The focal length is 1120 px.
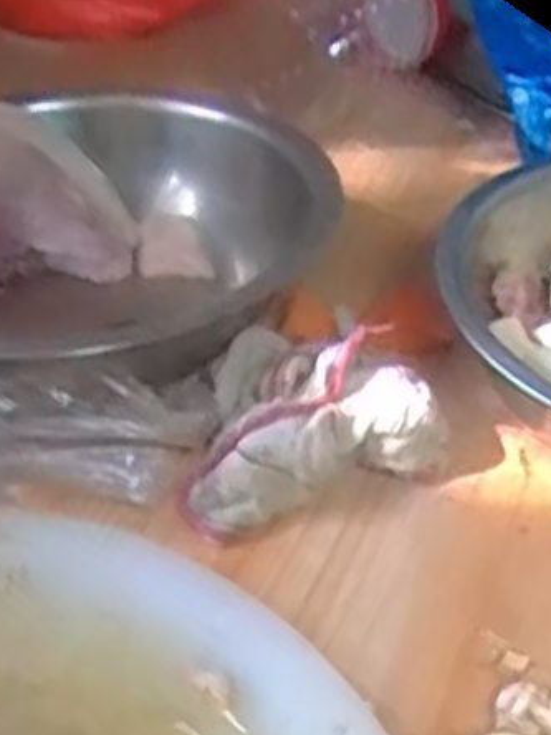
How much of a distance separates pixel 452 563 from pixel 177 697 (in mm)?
156

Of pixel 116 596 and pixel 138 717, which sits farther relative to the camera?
pixel 116 596

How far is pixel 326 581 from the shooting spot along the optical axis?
0.508 m

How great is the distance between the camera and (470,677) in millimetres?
465

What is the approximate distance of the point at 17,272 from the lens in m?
0.676

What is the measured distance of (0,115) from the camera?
651mm

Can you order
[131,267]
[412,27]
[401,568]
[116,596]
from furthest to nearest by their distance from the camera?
[412,27], [131,267], [401,568], [116,596]

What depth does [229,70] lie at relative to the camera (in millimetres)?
865

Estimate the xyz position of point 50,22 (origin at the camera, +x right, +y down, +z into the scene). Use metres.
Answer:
(-0.173, -0.263, 0.878)

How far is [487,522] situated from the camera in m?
0.531

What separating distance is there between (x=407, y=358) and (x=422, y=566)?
0.153 meters

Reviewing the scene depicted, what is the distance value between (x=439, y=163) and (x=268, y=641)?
452 millimetres

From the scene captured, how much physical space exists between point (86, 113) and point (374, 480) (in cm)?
29.3

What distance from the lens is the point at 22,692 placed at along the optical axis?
1.356ft

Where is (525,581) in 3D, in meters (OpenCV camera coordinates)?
(0.112, 0.096, 0.504)

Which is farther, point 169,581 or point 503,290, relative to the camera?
point 503,290

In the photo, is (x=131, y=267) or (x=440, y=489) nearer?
(x=440, y=489)

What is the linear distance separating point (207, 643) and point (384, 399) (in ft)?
0.535

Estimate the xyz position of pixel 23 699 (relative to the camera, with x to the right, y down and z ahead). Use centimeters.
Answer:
(-9.5, 12.6, 41.2)

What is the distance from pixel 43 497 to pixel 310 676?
165 mm

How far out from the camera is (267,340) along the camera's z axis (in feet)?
1.862

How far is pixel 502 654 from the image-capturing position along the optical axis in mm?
473

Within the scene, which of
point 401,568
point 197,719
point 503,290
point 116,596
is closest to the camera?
point 197,719
